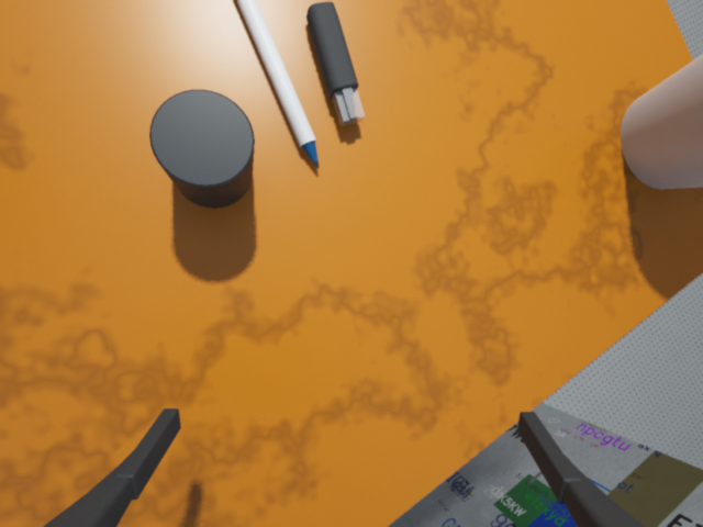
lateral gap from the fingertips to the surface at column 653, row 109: Right 6.8 inches
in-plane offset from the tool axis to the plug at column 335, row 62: Left 0.3 inches / up 4.8 inches
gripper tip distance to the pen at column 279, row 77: 6.1 inches
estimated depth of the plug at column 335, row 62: 7.6 inches
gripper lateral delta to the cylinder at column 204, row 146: Left 2.1 inches
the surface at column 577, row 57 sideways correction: Right 5.4 inches
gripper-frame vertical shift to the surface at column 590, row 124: Up 3.8 inches
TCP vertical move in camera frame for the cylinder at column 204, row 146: Up
